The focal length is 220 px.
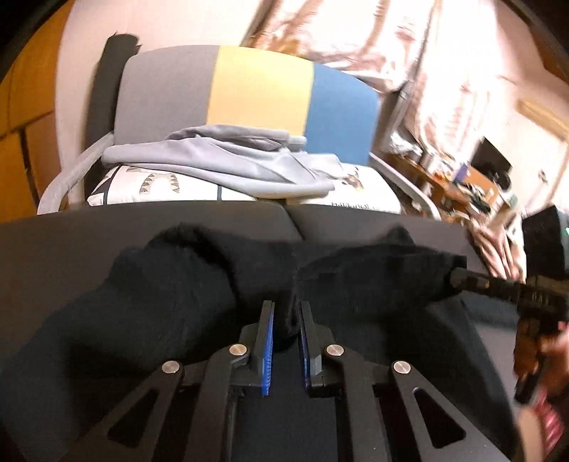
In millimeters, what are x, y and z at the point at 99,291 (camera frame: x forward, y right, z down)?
(146, -169, 40)

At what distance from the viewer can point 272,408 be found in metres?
0.137

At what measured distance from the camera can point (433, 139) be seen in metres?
1.121

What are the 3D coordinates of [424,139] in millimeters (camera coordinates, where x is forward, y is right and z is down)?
(1084, 914, -704)

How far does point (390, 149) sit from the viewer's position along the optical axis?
3.748 ft

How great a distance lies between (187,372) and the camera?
6.8 cm

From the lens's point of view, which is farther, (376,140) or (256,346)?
(376,140)

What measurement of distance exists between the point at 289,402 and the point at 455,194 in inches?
57.99

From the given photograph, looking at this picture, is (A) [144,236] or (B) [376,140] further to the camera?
(B) [376,140]

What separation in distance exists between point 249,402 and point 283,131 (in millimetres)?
742

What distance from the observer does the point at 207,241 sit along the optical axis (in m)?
0.218

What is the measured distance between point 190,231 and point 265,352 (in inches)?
7.14

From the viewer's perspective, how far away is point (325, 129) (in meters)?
0.815

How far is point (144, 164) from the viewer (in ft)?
1.681

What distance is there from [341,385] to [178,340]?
0.140 metres

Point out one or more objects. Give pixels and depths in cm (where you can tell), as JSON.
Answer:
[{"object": "grey garment", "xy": [231, 160], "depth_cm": 59.2}, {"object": "dark table", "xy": [71, 242]}, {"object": "black garment", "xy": [178, 284], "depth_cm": 18.3}, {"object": "cluttered desk", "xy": [462, 185], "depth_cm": 137.4}, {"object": "chair", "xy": [260, 89], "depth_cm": 65.6}]

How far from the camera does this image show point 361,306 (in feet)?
0.688

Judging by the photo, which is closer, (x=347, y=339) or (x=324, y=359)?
(x=324, y=359)
